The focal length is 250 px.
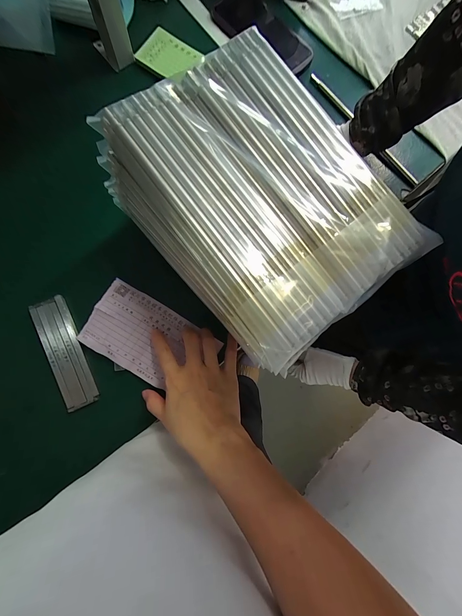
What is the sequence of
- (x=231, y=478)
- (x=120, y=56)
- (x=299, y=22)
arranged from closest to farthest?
(x=231, y=478) < (x=120, y=56) < (x=299, y=22)

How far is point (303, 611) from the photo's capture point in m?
0.146

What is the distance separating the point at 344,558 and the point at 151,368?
25.2cm

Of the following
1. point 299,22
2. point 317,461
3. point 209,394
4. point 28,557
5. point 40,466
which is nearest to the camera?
point 28,557

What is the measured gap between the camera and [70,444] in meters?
0.318

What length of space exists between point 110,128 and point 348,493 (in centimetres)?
114.5

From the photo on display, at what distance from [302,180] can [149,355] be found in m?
0.264

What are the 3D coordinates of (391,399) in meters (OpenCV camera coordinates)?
(0.210, 0.119, 0.322)

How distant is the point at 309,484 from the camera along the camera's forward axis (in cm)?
100.7

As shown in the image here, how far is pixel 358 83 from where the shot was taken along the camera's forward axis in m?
0.399

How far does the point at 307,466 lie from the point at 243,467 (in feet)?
3.474

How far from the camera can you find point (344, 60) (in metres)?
0.412

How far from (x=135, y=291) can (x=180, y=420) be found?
0.179 m

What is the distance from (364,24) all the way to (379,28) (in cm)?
2.7

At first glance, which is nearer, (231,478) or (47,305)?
(231,478)

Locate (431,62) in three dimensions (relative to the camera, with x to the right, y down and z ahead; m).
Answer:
(0.200, -0.246, 0.247)

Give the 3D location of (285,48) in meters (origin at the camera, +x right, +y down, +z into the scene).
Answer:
(0.087, -0.418, 0.396)

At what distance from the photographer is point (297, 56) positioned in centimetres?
38.9

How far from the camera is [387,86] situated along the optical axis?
11.20 inches

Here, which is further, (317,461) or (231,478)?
(317,461)

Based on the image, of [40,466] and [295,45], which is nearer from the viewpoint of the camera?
[40,466]

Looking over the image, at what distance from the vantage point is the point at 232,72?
21.0 centimetres

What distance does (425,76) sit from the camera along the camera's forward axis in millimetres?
255
